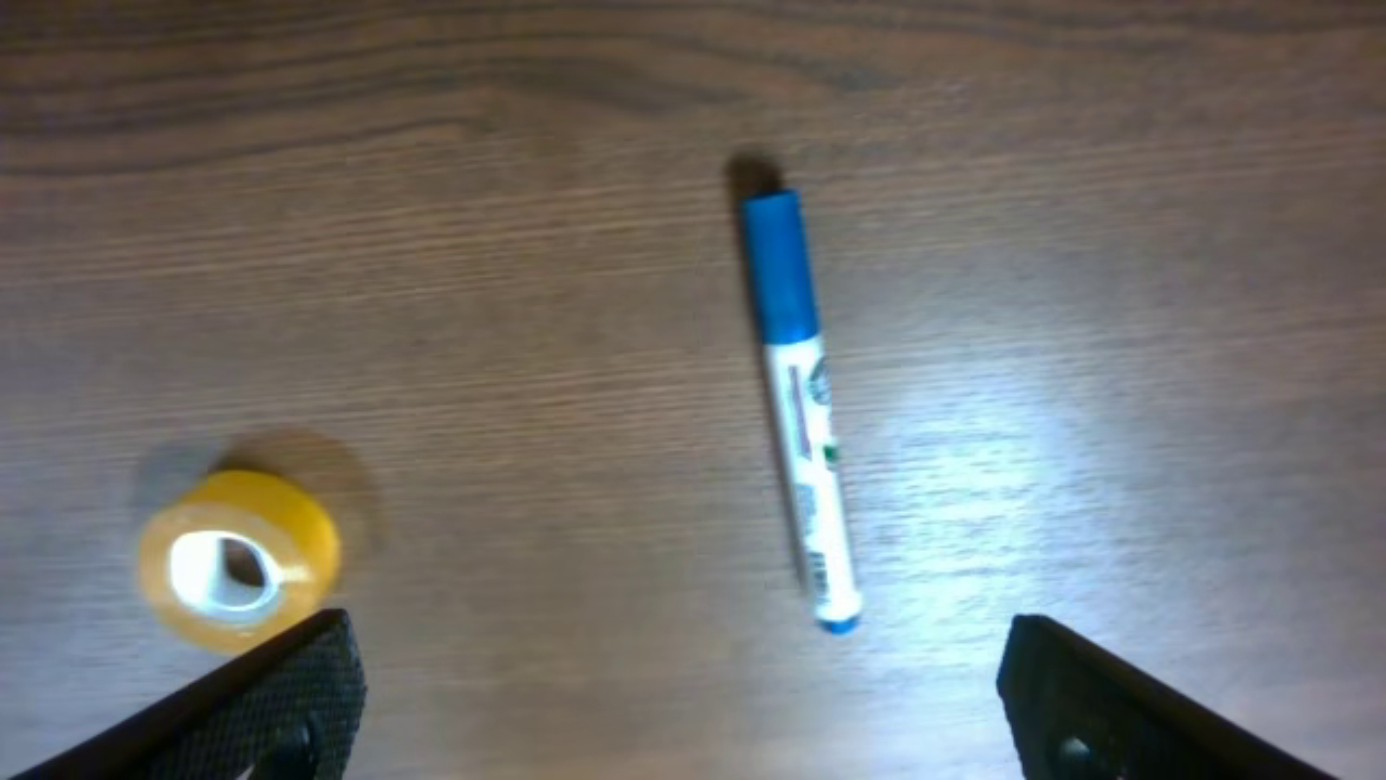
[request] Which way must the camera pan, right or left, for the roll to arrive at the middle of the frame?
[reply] Left.
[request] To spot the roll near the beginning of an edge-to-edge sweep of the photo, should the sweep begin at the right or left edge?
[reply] Left.
